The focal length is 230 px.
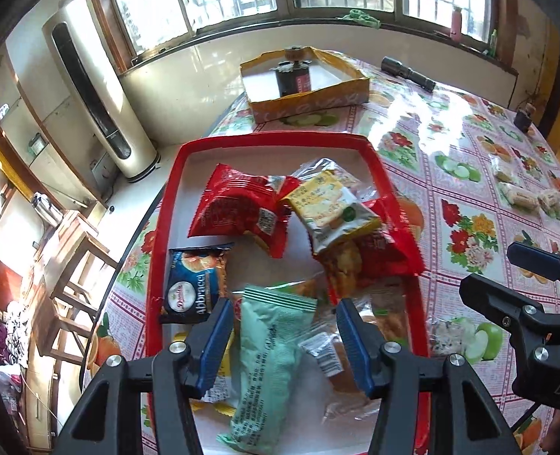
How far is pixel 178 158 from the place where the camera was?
0.213 metres

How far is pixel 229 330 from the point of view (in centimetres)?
10.4

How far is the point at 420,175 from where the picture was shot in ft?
0.840

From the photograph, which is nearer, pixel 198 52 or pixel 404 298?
pixel 404 298

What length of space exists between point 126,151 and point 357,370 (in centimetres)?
196.0

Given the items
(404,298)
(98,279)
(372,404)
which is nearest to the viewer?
(372,404)

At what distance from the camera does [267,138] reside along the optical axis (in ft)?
0.741

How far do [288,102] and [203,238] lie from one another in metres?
0.216

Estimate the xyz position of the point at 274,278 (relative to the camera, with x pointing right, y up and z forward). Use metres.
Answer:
(-0.004, -0.040, 0.177)

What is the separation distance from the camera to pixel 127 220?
140.9 cm

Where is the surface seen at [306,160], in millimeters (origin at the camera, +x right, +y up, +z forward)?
(26, 68, 228)

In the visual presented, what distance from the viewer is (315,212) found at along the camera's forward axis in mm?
157

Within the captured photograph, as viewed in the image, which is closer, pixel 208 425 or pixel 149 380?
pixel 149 380

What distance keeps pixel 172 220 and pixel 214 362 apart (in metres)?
0.152

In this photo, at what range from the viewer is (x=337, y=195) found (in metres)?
0.158

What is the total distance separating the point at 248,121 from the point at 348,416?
0.371 metres

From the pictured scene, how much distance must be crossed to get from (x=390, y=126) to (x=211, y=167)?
0.857 feet

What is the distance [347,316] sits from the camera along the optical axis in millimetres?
96

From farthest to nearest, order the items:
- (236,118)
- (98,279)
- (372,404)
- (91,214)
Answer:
(91,214) → (98,279) → (236,118) → (372,404)

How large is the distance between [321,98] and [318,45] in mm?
1005

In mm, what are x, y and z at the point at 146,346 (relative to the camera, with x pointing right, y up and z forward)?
(-99, -86, 133)

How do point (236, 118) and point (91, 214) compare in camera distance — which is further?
point (91, 214)

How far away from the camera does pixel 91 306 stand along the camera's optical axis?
2.789ft
